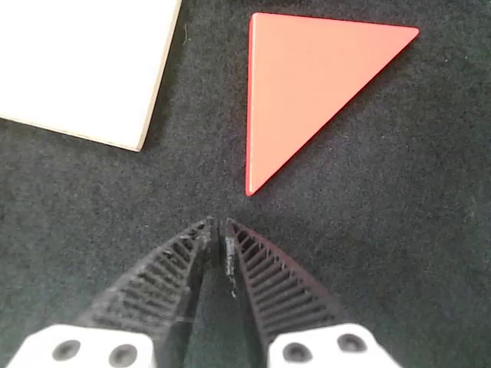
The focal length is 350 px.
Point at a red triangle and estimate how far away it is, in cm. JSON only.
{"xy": [307, 85], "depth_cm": 13.5}
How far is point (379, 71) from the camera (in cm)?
14.7
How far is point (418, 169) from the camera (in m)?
0.143
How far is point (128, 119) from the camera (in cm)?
13.3
